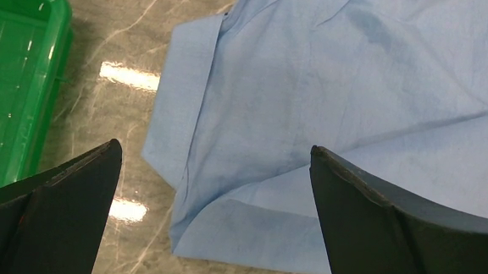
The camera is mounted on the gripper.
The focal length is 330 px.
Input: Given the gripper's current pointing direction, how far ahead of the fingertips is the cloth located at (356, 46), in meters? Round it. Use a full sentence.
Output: Moving straight along its axis, the tool tip reaches the level of the cloth located at (356, 46) after 0.18 m.
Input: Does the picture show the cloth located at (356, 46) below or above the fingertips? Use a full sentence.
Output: In the picture, the cloth located at (356, 46) is above the fingertips.
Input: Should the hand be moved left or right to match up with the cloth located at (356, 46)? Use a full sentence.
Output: Measured against the claw, the cloth located at (356, 46) lies right.
